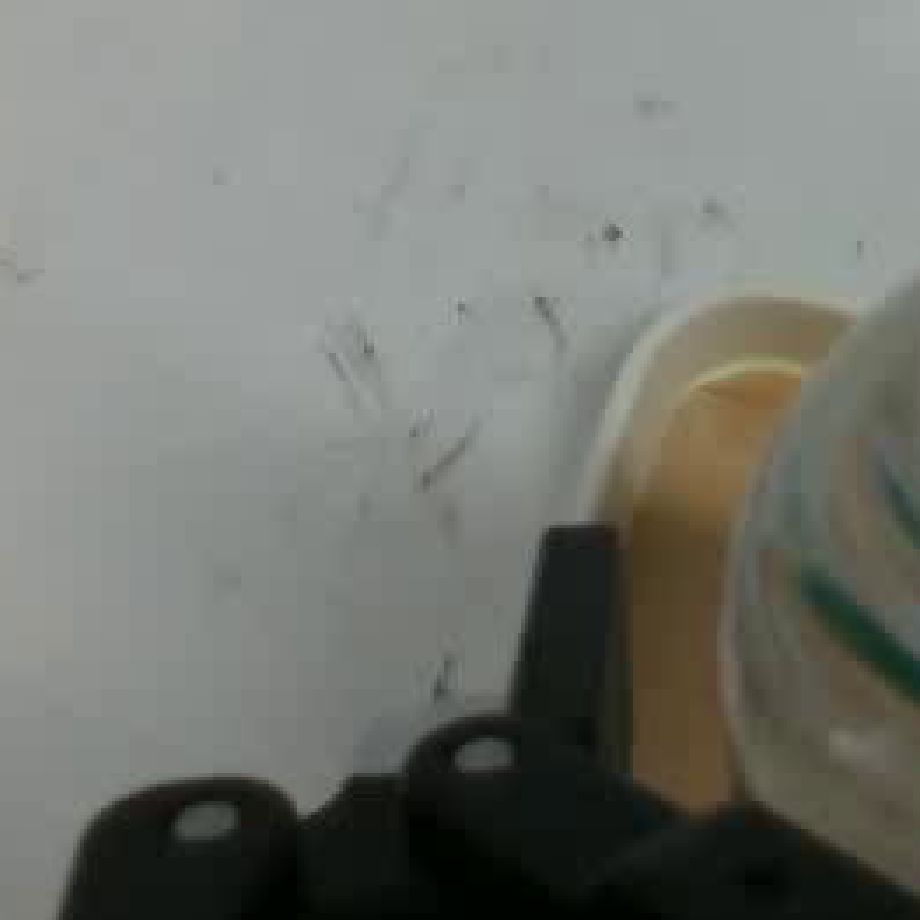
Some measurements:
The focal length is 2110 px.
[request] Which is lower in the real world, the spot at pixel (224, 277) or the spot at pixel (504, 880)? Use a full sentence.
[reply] Of the spot at pixel (224, 277) and the spot at pixel (504, 880), the spot at pixel (224, 277) is lower.
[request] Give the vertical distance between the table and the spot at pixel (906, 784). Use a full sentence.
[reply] Measured up from the table, the spot at pixel (906, 784) is at 14.3 cm.
